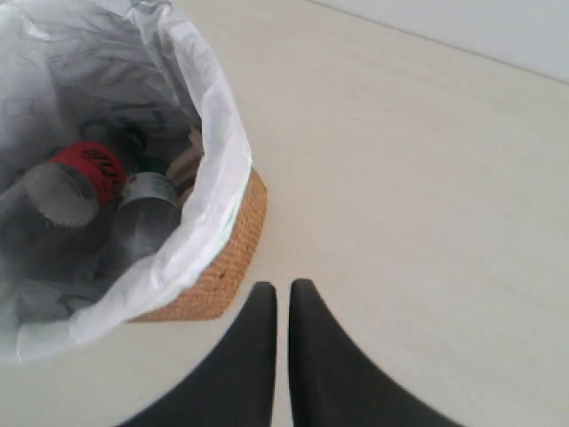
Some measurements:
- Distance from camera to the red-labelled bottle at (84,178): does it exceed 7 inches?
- Yes.
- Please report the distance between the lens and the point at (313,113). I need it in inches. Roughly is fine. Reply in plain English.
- Roughly 21 inches from the viewpoint.
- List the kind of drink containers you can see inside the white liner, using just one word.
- Bottles
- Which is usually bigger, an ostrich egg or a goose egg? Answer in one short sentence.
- An ostrich egg is bigger than a goose egg.
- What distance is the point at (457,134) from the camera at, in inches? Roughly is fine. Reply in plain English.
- 19 inches from the camera.
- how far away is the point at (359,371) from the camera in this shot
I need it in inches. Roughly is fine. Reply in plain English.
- Depth: 3 inches.
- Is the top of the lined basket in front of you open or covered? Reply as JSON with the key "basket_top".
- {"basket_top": "open"}
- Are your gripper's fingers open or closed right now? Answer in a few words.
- Nearly closed, small gap
